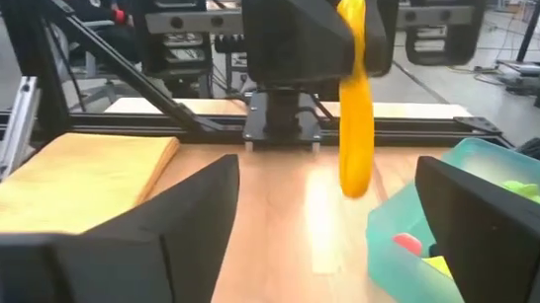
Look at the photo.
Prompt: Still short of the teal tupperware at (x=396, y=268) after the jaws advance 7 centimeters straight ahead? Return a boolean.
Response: True

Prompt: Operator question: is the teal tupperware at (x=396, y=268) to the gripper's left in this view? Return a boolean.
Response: False

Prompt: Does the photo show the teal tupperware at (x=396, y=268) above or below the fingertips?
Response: Below

